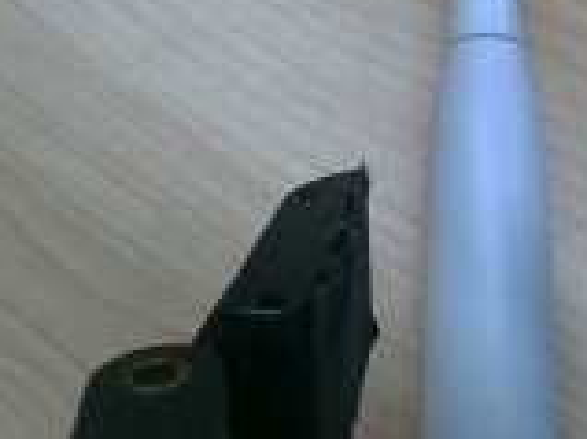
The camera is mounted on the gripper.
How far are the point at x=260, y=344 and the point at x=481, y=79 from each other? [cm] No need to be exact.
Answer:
approx 9 cm
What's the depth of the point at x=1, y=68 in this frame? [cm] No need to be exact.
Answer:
19 cm, roughly.
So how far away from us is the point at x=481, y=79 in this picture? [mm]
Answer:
About 149 mm.
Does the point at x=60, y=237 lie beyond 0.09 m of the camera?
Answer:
Yes
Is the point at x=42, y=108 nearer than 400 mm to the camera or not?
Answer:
Yes
